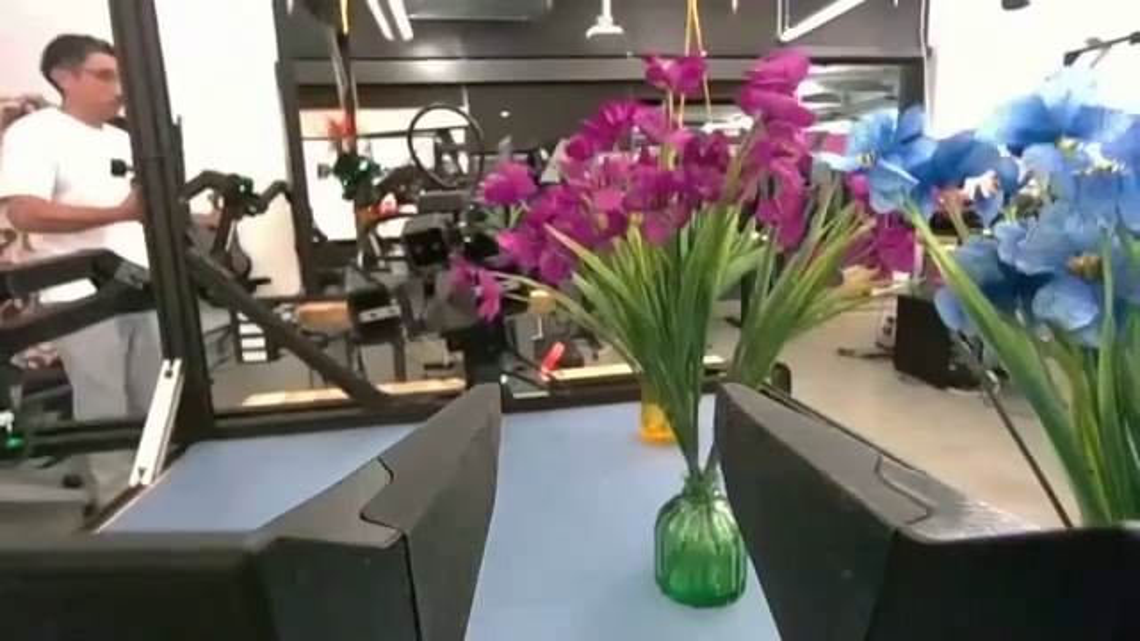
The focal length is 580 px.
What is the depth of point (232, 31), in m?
2.929
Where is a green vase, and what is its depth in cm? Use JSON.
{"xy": [700, 545], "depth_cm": 37.5}
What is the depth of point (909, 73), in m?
4.006
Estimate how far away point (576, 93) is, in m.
3.653
